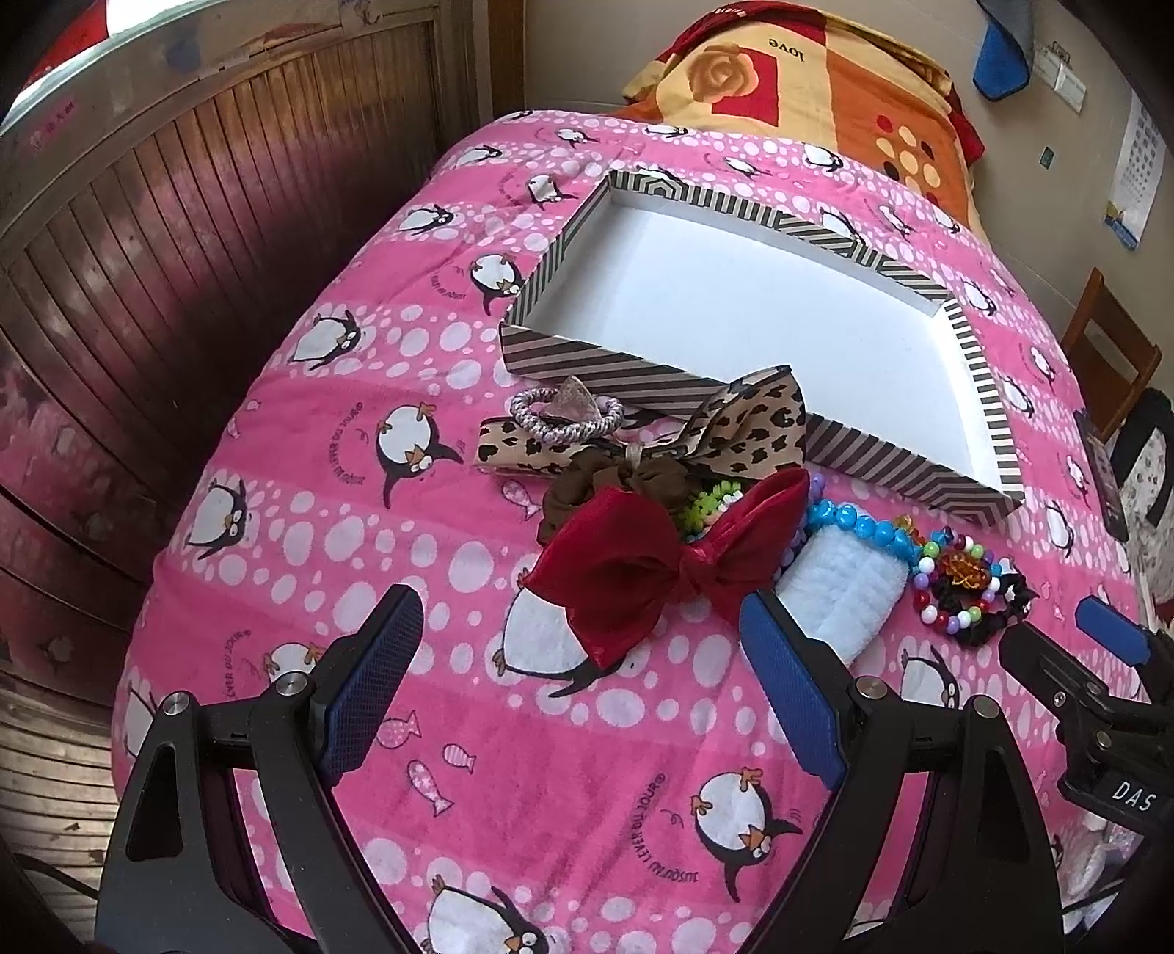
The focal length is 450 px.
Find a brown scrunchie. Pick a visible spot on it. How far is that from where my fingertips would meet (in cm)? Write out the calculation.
Where the fingertips would meet: pixel (580, 599), depth: about 13.1 cm
Brown scrunchie: pixel (666, 481), depth: about 16.8 cm
Ahead = object depth - fingertip depth = 16.8 - 13.1 = 3.7 cm
Right of the fingertips: about 3.2 cm
Down from the fingertips: about -3.5 cm
Total distance = sqrt(ahead^2 + right^2 + down^2) = sqrt(3.7^2 + 3.2^2 + (-3.5)^2) = 6.0 cm
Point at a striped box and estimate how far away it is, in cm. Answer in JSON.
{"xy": [532, 352], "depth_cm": 22.2}
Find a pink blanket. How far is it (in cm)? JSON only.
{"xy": [540, 813], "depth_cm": 14.1}
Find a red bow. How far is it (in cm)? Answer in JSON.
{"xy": [617, 561], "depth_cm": 14.5}
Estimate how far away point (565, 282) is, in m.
0.279
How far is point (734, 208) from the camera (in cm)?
31.6
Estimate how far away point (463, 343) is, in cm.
25.5
